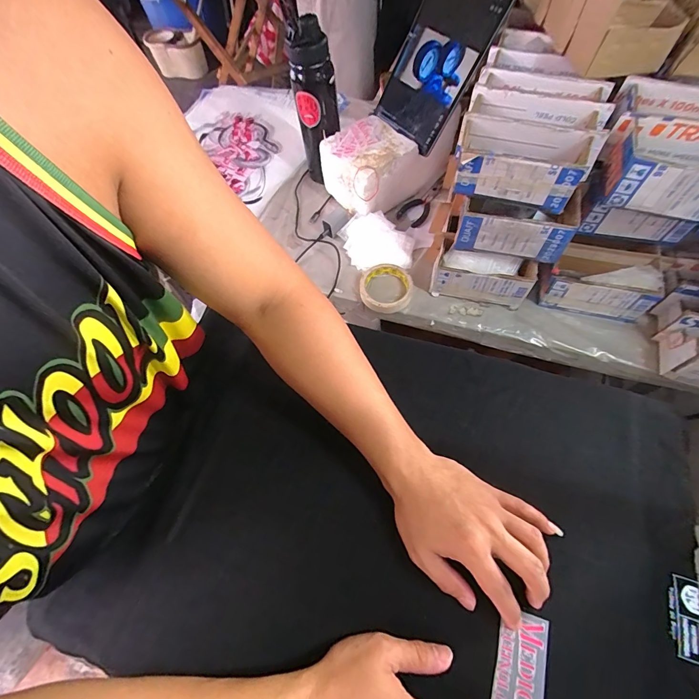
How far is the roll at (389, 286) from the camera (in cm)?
63.8
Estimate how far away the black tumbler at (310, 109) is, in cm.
68.4
